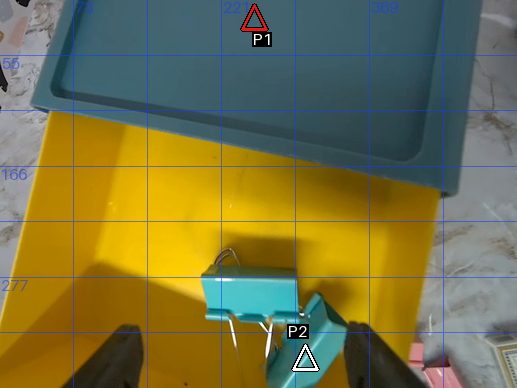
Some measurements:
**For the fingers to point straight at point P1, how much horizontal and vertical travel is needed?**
3 millimetres right; 84 millimetres up

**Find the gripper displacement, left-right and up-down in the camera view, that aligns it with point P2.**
28 millimetres right; 50 millimetres down

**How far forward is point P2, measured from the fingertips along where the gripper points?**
27 millimetres

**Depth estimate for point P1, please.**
126 millimetres

